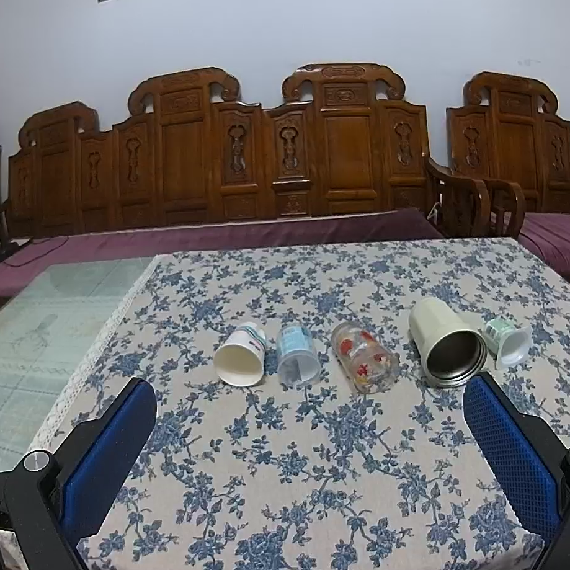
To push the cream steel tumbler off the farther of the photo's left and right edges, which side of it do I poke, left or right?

right

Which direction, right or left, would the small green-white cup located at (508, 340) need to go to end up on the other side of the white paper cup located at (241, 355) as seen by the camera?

left

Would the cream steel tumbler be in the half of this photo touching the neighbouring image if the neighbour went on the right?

yes

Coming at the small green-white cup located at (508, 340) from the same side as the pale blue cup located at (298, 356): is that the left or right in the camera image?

left

